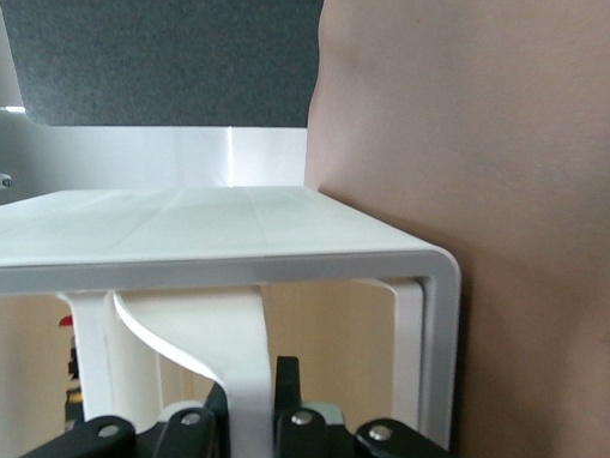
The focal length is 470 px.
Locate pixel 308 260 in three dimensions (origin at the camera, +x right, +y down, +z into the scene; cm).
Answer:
(0.1, 1.2, 18.3)

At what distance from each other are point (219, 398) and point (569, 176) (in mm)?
122

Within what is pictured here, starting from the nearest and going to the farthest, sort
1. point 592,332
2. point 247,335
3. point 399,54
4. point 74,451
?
point 74,451, point 592,332, point 247,335, point 399,54

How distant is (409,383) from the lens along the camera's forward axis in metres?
0.21

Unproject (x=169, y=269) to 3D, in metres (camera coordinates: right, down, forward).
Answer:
(-0.051, 0.015, 0.174)

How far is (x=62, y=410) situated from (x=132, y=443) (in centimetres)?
16.6

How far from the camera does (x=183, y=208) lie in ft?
1.06

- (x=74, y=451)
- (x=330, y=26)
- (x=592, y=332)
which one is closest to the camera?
(x=74, y=451)

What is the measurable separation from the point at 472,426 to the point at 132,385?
0.15 metres

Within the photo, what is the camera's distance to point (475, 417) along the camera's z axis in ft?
0.65

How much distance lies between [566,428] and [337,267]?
9.2 cm

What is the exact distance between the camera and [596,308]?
0.13m

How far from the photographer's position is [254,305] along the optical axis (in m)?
0.18

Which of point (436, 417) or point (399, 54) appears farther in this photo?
point (399, 54)

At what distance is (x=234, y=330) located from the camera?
15.8cm

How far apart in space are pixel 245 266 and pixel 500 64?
12.4 cm

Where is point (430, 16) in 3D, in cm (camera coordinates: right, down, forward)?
(6.3, -10.8, 23.5)

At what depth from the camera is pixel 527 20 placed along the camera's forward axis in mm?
159

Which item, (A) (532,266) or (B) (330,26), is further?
(B) (330,26)

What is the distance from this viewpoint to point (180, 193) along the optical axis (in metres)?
0.43

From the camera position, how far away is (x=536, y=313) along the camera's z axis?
0.519ft

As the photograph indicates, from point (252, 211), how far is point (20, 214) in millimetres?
151

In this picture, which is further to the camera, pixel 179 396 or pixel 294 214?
pixel 294 214
